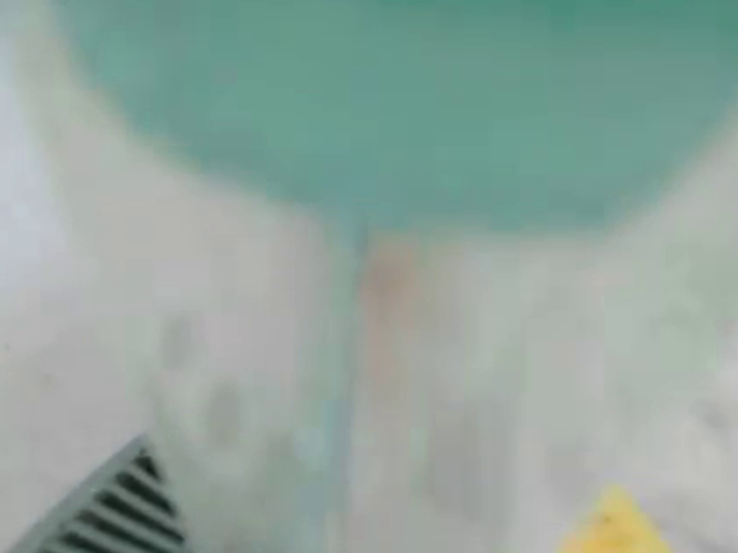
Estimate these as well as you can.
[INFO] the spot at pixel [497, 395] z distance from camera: 0.166 m
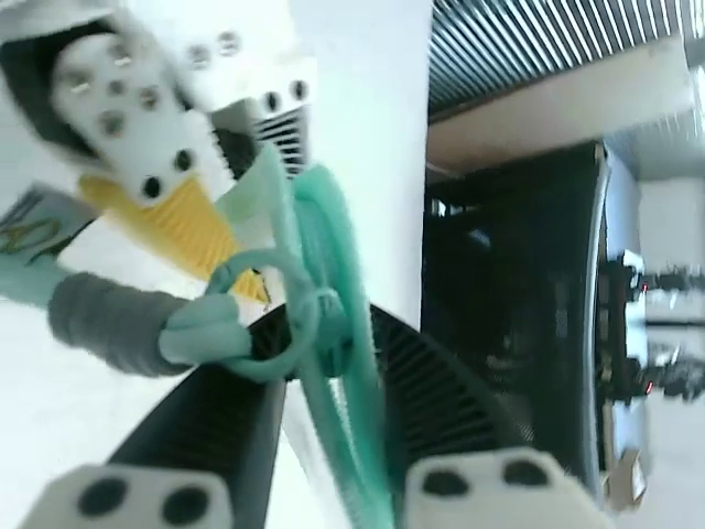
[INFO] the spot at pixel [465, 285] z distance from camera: 0.706 m
